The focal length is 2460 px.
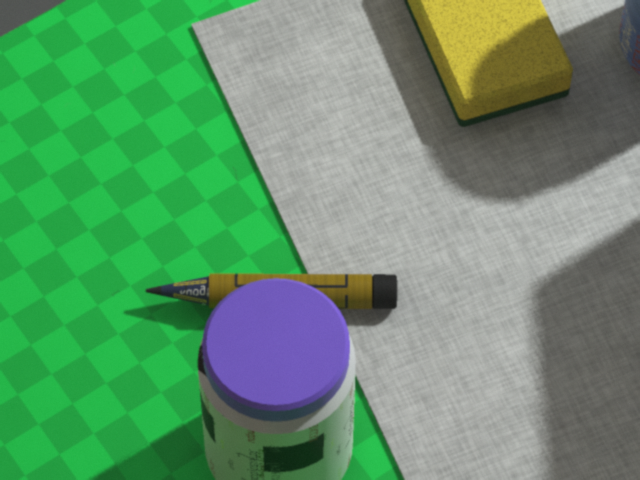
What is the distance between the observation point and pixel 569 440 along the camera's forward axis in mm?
1179

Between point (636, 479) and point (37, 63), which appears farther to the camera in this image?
point (37, 63)

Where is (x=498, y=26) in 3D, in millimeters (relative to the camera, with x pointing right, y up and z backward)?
(92, 110, -1264)

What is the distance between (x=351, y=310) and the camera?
47.75 inches

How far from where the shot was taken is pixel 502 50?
49.49 inches

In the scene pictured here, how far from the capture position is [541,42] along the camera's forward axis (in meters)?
1.26

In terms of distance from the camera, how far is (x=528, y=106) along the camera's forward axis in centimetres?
126.7

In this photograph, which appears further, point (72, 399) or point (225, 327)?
point (72, 399)

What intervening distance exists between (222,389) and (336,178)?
20.9 cm

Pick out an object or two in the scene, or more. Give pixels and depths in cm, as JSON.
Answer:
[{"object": "marker", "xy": [330, 284], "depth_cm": 120.0}]

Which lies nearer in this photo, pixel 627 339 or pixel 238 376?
pixel 238 376

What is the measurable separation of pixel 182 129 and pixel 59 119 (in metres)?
0.06

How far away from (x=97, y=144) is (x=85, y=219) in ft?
0.14

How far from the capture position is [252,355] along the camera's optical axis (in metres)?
1.08

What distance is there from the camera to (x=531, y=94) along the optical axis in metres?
1.26

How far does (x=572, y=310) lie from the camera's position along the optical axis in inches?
47.77

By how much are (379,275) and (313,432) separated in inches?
5.43

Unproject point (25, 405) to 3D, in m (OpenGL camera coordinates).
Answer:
(-0.142, -0.080, -1.190)
